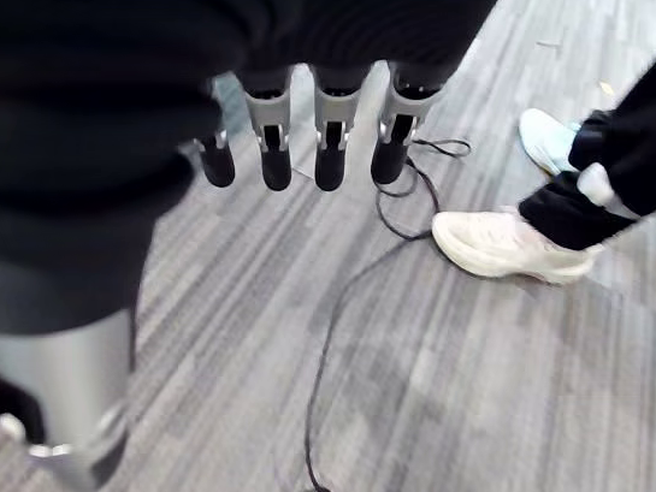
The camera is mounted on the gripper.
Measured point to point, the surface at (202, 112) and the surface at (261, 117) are 8 cm apart.
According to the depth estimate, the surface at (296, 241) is 66 cm from the camera.
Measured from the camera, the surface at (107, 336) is 8 cm away.
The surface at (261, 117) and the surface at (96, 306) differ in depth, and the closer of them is the surface at (96, 306).
